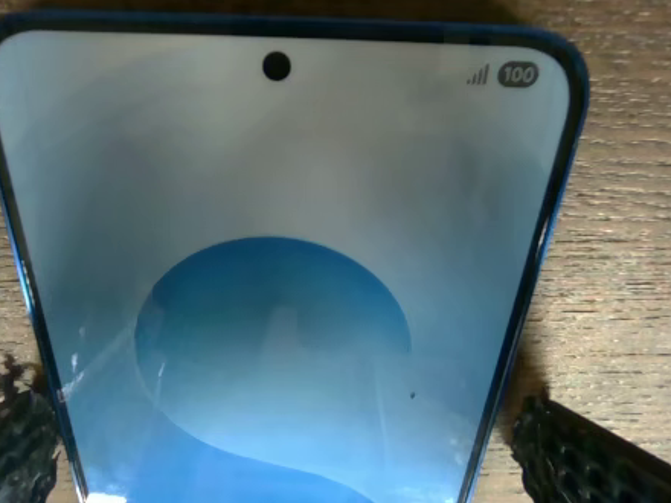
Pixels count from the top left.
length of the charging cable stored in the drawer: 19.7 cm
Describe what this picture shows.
A phone with a lit screen showing a blue swirling wallpaper lies on a wood-grain surface, with dark textured gripper fingers at the lower left and right edges.
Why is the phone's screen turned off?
It isn't off; the screen is lit.
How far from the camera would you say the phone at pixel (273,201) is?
6.6 centimeters.
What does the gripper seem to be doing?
Gripping or reaching for a phone
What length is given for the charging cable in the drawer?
The charging cable's length is given as 19.7 cm.
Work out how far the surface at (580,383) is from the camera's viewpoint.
9.6 centimeters.
